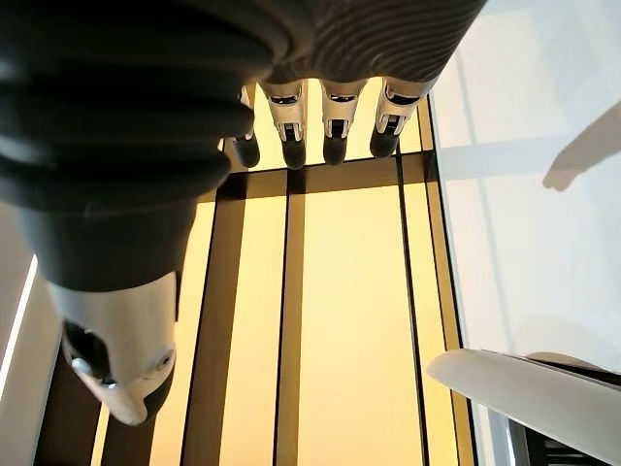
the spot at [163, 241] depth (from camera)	63 millimetres
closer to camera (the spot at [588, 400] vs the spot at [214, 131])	The spot at [214, 131]
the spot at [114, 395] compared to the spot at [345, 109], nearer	The spot at [114, 395]
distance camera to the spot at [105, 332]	67 millimetres
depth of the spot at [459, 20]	76 millimetres
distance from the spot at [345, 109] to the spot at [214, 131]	96 millimetres
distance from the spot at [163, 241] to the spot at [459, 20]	88 millimetres
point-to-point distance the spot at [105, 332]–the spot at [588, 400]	190 millimetres
